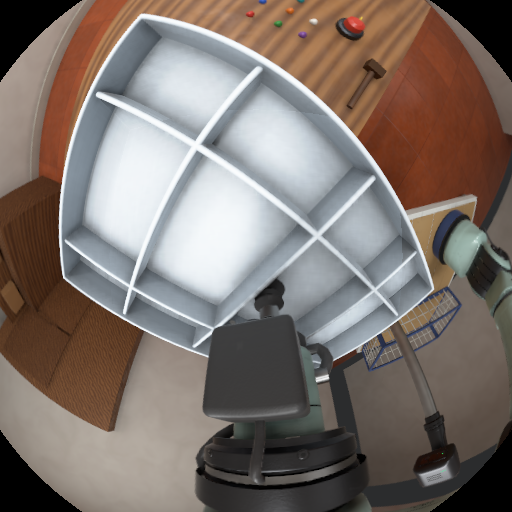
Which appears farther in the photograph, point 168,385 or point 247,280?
point 168,385

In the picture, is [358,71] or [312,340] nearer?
[312,340]

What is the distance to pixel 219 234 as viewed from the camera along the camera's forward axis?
0.346 ft

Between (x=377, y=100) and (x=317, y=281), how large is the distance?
58.1 cm

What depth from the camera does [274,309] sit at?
0.111 m

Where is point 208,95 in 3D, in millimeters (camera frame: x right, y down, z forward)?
(-22, -75, 62)

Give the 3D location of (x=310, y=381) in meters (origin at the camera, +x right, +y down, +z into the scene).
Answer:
(0.023, 0.054, 0.065)

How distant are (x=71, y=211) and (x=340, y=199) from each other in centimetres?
15.6

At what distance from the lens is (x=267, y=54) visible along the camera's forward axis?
268 mm

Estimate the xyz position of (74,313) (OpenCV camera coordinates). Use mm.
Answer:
(-1914, 606, 1231)

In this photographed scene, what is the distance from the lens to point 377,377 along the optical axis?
2.583 meters

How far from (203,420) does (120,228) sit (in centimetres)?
233.7

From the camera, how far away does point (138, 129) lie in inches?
2.67

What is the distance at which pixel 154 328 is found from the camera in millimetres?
129

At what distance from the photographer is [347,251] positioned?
0.114 metres

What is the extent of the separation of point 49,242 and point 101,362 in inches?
50.77

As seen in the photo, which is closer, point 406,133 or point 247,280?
point 247,280

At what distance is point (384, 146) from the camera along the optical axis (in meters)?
1.008

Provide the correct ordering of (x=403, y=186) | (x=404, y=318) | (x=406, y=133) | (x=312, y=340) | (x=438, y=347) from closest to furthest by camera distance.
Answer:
1. (x=312, y=340)
2. (x=404, y=318)
3. (x=406, y=133)
4. (x=403, y=186)
5. (x=438, y=347)

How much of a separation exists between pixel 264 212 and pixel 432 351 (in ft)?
12.473

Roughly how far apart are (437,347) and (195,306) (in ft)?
12.421

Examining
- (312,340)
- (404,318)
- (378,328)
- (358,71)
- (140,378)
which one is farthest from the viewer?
(140,378)

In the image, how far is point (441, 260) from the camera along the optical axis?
35.5 cm
